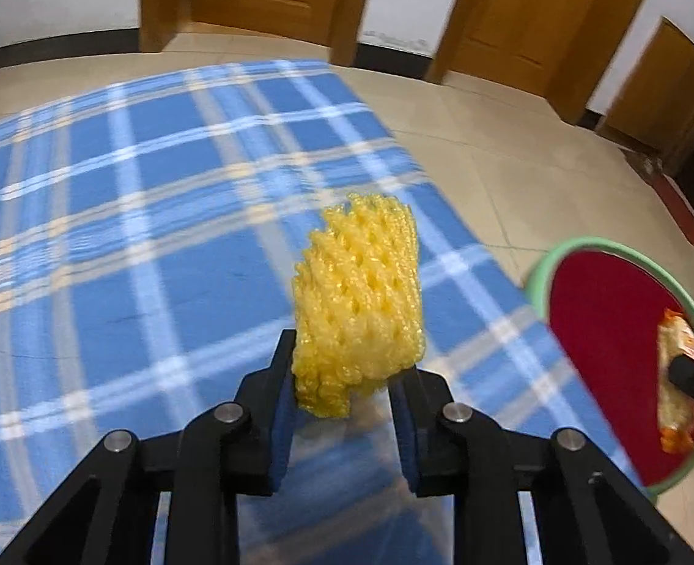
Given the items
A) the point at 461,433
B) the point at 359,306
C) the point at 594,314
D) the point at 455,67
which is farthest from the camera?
the point at 455,67

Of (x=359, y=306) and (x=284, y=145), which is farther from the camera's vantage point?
(x=284, y=145)

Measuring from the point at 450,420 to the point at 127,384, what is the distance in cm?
12.7

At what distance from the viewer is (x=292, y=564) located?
0.110 m

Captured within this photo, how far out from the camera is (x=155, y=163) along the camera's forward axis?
0.201 meters

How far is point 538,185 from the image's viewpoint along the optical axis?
126.6cm

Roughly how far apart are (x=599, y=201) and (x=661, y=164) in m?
1.128

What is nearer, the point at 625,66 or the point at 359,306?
the point at 359,306

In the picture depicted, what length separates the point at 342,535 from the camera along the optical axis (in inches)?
4.72

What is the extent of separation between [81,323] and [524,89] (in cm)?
231.7

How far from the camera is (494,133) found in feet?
4.620

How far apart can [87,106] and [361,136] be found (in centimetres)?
22.1

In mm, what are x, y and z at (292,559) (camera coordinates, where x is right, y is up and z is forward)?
(-20, -104, 111)

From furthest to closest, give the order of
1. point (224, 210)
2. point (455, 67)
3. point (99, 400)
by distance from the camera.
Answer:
point (455, 67) → point (224, 210) → point (99, 400)

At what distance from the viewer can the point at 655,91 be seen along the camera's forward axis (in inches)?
56.79

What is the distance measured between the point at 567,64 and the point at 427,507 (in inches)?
91.04

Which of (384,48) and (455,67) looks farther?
(455,67)

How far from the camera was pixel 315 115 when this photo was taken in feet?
0.845

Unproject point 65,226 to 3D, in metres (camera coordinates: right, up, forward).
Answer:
(-0.156, 0.026, 0.164)

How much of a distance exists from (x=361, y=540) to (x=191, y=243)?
0.508 ft

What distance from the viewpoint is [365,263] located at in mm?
112

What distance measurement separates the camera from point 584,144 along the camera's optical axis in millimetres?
1631

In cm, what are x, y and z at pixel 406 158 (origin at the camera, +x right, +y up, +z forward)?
(4.2, 8.6, 25.1)
